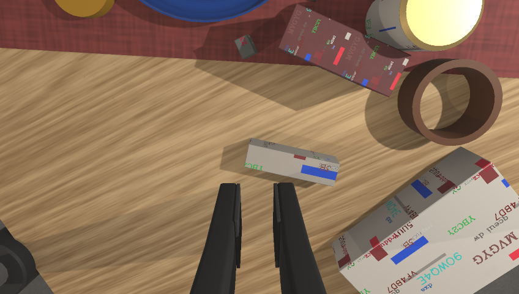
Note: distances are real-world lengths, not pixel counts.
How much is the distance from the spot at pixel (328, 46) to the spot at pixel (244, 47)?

0.090 m

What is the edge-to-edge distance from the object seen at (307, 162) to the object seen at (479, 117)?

0.091 m

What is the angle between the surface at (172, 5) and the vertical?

62 deg

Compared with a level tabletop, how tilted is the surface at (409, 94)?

90 deg

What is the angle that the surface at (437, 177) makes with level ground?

90 deg

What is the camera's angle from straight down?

15 deg

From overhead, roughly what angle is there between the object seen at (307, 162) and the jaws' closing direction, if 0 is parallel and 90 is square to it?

12 deg

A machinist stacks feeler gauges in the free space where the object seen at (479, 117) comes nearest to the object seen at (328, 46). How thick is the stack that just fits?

0.036 m

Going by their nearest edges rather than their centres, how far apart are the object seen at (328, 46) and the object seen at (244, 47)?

0.023 m

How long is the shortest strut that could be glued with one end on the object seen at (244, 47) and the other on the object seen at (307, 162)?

0.097 m

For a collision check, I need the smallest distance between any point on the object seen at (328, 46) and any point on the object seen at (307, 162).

0.091 m

